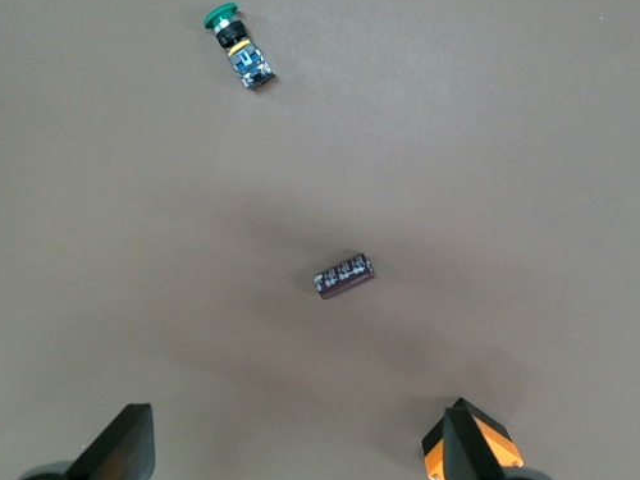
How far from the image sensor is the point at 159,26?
0.51m

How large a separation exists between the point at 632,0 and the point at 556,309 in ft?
1.06

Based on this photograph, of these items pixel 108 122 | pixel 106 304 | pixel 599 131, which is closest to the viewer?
pixel 599 131

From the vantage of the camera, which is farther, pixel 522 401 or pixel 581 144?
pixel 522 401

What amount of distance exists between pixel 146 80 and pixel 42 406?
42.0 centimetres

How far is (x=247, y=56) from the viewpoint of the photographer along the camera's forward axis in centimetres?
48.2

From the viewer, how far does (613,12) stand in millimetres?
476

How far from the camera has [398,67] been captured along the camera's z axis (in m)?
0.50

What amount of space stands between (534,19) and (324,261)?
328 mm

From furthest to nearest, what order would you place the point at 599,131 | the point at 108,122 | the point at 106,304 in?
1. the point at 106,304
2. the point at 108,122
3. the point at 599,131

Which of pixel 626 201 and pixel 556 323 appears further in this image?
pixel 556 323

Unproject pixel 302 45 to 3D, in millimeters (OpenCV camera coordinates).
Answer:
(-17, -199, 506)

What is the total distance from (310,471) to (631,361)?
15.82 inches

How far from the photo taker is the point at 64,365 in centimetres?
60.7

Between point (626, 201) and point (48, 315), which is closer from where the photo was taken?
point (626, 201)

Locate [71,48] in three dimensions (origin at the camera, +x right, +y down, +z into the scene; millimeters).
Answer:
(-261, -202, 525)

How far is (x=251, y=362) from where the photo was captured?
0.59 m

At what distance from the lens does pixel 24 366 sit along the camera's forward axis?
2.007 ft

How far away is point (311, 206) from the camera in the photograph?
1.776 feet

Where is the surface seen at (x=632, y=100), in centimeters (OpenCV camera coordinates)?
(32.0, -14.3, 49.1)

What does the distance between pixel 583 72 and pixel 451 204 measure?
0.19 meters

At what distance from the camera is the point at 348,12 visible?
49.5 cm

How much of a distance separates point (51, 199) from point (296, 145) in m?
0.28
